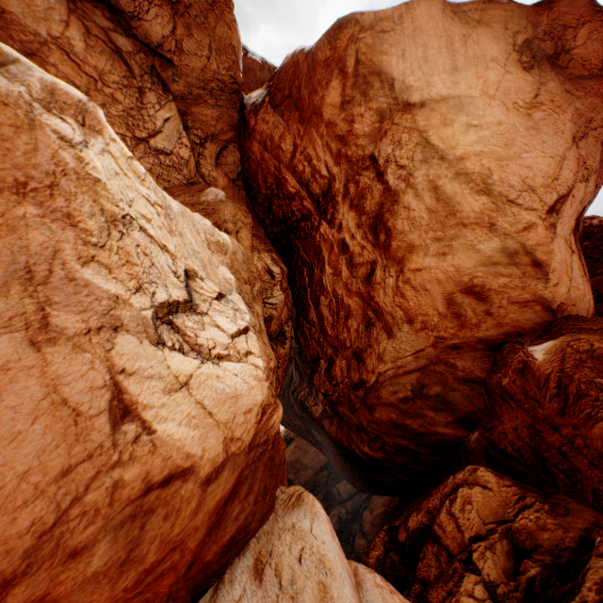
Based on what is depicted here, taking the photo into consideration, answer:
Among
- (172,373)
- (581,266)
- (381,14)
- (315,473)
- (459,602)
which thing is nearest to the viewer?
(172,373)

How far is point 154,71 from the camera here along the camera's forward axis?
14422 millimetres

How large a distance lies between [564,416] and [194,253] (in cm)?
1343

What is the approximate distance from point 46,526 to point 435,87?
1567 cm

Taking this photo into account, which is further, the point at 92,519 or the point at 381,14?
the point at 381,14

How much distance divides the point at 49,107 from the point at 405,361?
13.6 meters

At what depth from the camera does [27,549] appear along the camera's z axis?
3520 mm

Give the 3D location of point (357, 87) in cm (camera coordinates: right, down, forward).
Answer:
(236, -901, 1267)

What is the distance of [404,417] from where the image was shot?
1399 cm

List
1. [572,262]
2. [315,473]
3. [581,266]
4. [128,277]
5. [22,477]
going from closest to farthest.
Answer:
[22,477]
[128,277]
[572,262]
[581,266]
[315,473]

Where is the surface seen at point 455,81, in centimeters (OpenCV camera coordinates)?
(580, -829, 1136)

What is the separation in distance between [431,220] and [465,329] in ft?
15.8

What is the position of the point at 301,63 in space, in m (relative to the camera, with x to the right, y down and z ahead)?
(0.02, -11.42, 14.48)

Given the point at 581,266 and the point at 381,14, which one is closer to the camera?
the point at 381,14

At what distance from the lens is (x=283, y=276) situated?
17.5 m

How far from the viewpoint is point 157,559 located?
468cm

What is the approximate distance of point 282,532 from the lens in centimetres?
635

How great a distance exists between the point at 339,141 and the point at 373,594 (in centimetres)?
1546

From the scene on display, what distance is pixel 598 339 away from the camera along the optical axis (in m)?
10.4

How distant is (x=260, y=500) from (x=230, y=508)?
2.47 ft

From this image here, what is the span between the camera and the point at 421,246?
484 inches

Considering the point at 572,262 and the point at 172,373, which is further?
the point at 572,262

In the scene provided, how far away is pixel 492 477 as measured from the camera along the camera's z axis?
1056 cm
